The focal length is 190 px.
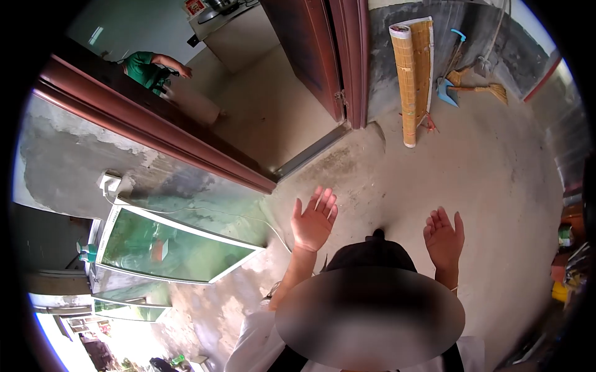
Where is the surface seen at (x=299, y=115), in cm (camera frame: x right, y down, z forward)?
(-5.9, -70.7, 155.0)

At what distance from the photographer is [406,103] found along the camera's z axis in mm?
938

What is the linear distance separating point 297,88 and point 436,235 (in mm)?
1637

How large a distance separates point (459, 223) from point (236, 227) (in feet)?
5.371

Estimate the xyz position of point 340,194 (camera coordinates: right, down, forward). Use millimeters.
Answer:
(274, -25, 1501)

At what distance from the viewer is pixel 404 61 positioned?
66.4 centimetres

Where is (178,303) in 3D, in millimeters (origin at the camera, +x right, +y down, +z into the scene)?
(-1601, 1335, 1743)

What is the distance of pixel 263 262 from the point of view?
4.996 ft

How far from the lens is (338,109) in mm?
1320

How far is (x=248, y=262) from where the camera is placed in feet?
5.112

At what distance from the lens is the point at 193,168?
761mm

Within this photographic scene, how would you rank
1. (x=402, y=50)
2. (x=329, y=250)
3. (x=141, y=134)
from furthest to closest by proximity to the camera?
1. (x=329, y=250)
2. (x=402, y=50)
3. (x=141, y=134)

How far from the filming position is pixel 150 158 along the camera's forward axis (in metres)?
0.545

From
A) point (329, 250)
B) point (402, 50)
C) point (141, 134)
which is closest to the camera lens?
point (141, 134)

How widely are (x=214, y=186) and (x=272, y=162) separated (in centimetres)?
64.8

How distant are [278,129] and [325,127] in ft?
1.413

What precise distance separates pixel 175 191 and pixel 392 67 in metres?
1.397

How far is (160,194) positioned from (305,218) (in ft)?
2.541

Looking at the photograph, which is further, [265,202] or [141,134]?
[265,202]

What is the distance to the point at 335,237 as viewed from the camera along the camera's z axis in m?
1.458

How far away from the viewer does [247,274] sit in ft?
5.131

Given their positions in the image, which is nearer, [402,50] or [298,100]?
[402,50]
